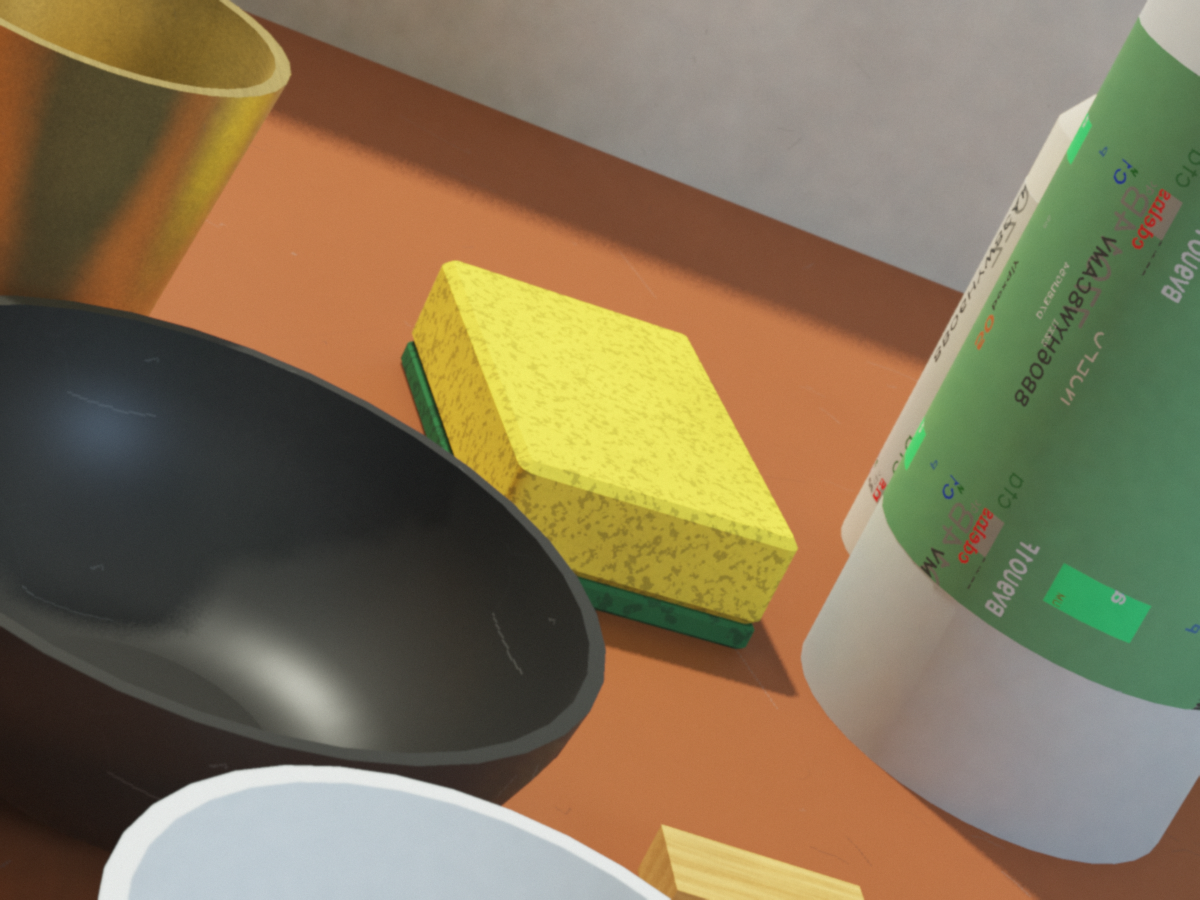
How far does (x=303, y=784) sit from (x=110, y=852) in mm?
106

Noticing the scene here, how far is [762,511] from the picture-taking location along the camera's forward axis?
60.1 centimetres

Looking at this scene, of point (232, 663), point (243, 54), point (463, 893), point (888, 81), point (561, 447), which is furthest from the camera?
point (888, 81)

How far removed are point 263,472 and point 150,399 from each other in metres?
0.024

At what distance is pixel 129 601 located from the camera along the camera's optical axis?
500 millimetres

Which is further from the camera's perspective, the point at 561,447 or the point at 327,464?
the point at 561,447

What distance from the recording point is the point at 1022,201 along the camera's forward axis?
65.1 centimetres

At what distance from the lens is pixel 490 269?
747 mm

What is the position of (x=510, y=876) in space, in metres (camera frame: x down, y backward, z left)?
(0.053, -0.349, 0.011)

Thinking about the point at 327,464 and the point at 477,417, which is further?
the point at 477,417

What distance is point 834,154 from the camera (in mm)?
892

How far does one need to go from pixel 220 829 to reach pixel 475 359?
0.968ft

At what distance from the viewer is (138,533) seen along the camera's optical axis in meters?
0.505

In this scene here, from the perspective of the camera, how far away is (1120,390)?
1.796 feet

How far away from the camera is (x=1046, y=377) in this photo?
0.557m

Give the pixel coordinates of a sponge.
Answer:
(602,450)

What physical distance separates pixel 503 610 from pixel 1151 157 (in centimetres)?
15.7

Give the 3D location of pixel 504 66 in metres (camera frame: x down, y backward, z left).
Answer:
(-0.118, -0.869, 0.029)
